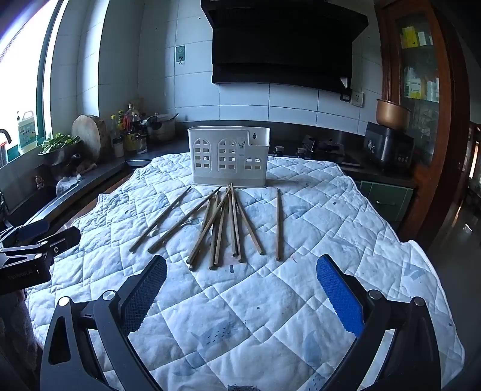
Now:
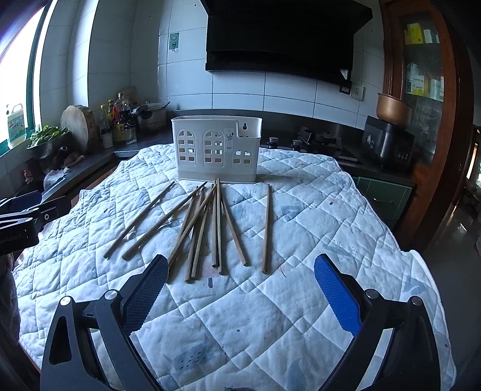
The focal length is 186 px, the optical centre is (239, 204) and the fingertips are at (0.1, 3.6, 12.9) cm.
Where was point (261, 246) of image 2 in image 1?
[274, 239]
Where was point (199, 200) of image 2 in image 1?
[215, 202]
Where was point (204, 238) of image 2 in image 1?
[223, 234]
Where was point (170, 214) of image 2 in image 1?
[190, 214]
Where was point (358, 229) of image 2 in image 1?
[360, 225]
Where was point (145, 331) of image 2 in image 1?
[173, 313]
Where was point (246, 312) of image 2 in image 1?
[264, 292]
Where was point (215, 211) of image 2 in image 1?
[231, 211]
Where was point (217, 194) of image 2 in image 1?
[232, 197]
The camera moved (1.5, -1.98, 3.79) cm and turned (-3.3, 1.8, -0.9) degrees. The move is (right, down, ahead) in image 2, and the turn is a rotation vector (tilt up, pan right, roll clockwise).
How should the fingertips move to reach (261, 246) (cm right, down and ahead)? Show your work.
In image 1: (274, 239)
Lens distortion: small
Without the rotation = (274, 239) rotated by (3.3, -1.8, 0.9) degrees = (267, 228)
Disparity in y = 228 - 246 = -18 px
Pixels from centre = 228 - 204 = 24 px
Depth = (focal length * move down - pixels from centre * move ahead) / disparity = (186 * (-1.98) - 24 * 3.79) / (-18) = (-368.28 - 90.96) / (-18) = -459.24 / (-18) = 25.5 cm
Right of the camera ≈ 3.1 cm
Down from the camera ≈ 5.9 cm
From the fingertips = (right, down, depth) - fingertips = (3.1, 5.9, 25.5) - (0.1, 3.6, 12.9) = (3.0, 2.3, 12.6) cm
Between the fingers? no
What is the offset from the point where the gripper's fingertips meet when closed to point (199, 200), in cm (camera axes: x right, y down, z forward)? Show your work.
In image 1: (215, 202)
Lens distortion: too large to triangulate
Depth ≈ 34.3 cm
Right of the camera ≈ -7.6 cm
Down from the camera ≈ -0.8 cm
From the fingertips = (right, down, depth) - fingertips = (-7.6, -0.8, 34.3) - (0.1, 3.6, 12.9) = (-7.7, -4.4, 21.4) cm
Between the fingers? no
